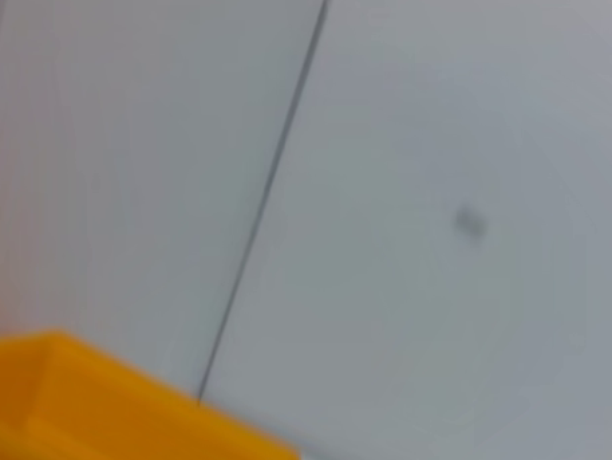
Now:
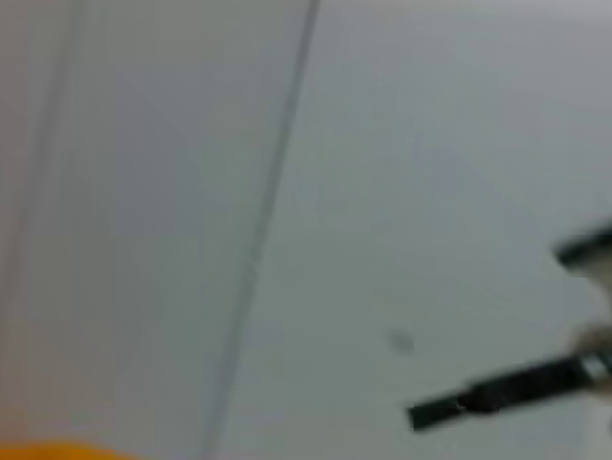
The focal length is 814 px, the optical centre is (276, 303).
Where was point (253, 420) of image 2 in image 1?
[238, 237]
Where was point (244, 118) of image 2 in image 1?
out of view
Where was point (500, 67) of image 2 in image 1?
out of view
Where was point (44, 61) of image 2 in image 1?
out of view
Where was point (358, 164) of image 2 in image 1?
out of view
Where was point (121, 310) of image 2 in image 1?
[81, 100]
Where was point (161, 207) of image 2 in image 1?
out of view
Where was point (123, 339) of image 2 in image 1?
[83, 141]
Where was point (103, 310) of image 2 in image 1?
[56, 99]
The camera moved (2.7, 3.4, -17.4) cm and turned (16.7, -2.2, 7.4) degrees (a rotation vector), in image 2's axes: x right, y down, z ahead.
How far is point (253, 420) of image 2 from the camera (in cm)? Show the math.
Same point in image 1: (238, 237)
Lens distortion: small
Without the rotation = (238, 237) rotated by (-16.7, 2.2, -7.4) degrees = (276, 480)
Disparity in y = 480 − 420 = 60 px
Pixels from centre = 480 − 303 = 177 px
Depth = (focal length × move down − pixels from centre × move ahead) ÷ disparity = (814 × 3.4 − 177 × (-17.4)) ÷ 60 = (2767.6 − (-3079.8)) ÷ 60 = 5847.4 ÷ 60 = 97.5 cm
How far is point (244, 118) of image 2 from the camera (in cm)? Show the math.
Same point in image 1: out of view, so can't triangulate
Estimated depth ≈ 81.7 cm
